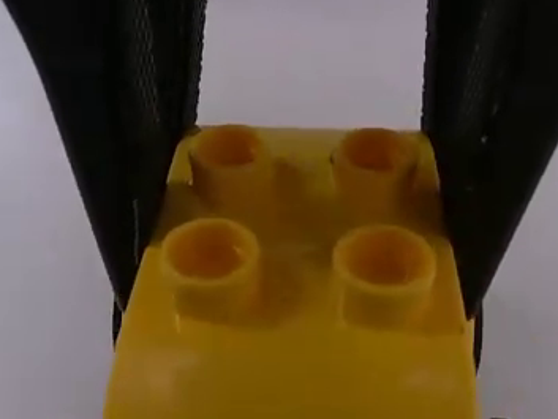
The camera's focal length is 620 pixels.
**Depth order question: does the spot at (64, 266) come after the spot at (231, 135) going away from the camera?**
yep

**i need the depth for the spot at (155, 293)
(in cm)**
6.0 centimetres, roughly.

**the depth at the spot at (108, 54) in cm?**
5.2 centimetres or so.

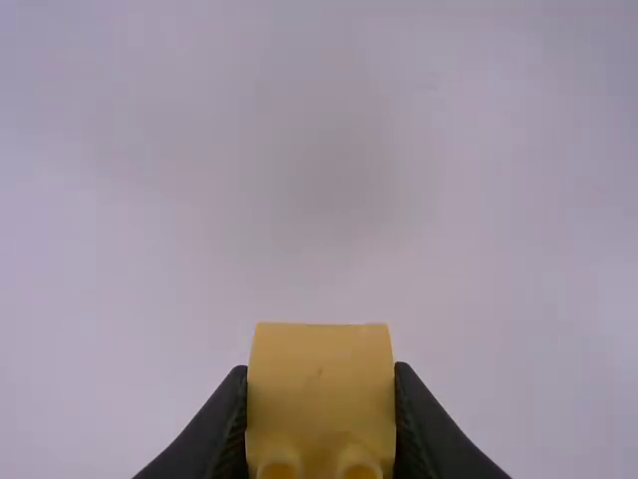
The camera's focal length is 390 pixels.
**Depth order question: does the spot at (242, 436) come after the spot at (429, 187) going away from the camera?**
nope

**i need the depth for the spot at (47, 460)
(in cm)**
26.6 centimetres, roughly.

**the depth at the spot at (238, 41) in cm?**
17.3 centimetres or so.

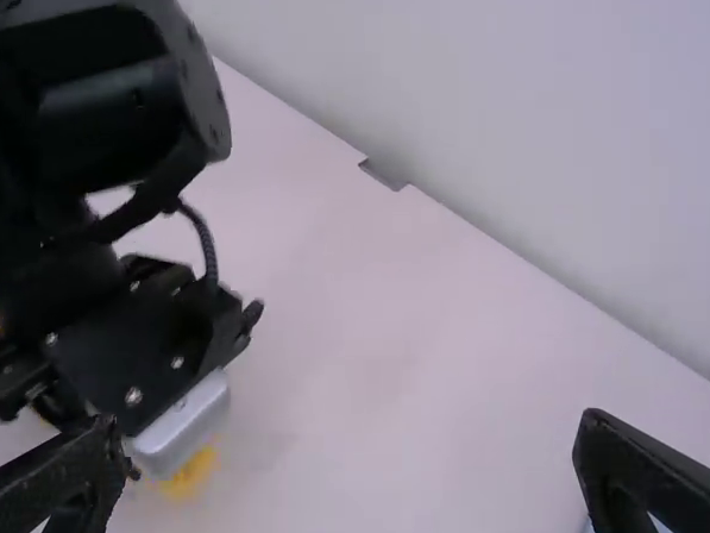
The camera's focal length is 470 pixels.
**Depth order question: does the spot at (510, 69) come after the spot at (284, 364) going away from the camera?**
yep

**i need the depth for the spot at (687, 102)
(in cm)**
40.5 centimetres, roughly.

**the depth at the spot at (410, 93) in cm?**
55.9 centimetres or so.

